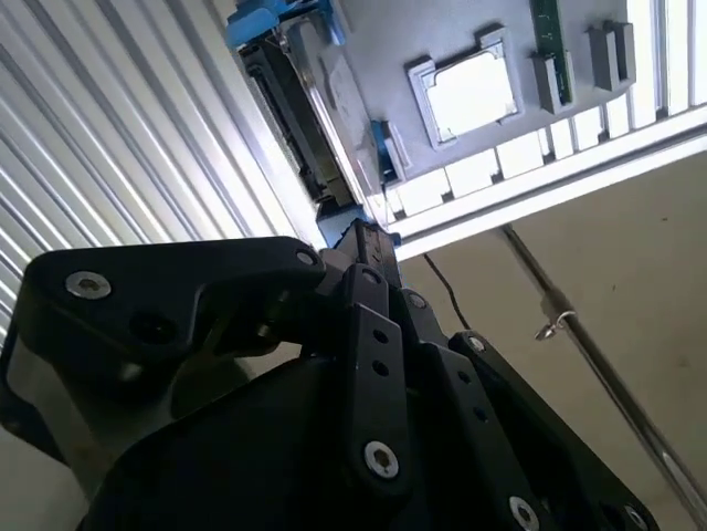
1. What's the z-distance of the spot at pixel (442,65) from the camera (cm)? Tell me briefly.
Approximately 28.3 cm.
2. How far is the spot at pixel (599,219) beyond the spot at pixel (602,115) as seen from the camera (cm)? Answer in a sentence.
My estimate is 81.4 cm.
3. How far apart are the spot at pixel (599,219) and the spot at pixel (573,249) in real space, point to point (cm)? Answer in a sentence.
I'd say 9.8 cm.
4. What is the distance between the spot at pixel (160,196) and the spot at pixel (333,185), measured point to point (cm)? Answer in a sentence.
It's about 22.8 cm.
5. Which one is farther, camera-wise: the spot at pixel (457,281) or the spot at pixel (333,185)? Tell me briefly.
The spot at pixel (457,281), by depth.
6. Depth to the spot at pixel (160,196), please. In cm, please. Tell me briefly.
Estimated at 34.7 cm.
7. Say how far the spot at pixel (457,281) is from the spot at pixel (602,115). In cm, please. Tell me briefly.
Somewhere around 99.5 cm.
